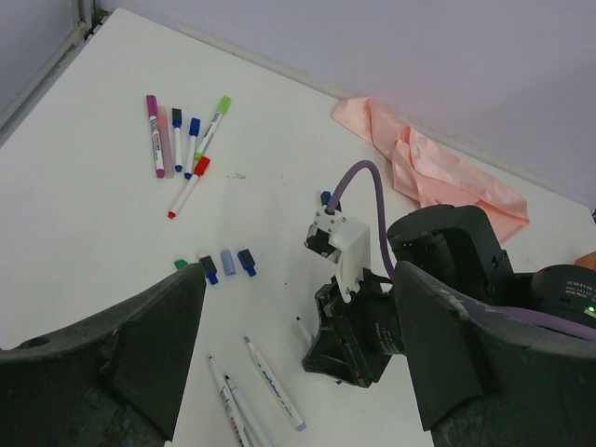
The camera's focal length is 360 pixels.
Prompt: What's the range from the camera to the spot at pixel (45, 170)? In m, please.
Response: The depth is 0.409 m.

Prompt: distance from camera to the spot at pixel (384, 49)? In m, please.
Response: Its depth is about 0.622 m.

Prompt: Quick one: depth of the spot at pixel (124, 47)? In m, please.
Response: 0.557 m from the camera.

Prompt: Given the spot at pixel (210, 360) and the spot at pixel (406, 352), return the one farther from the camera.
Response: The spot at pixel (210, 360) is the more distant one.

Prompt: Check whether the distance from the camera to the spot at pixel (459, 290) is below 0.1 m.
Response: nope

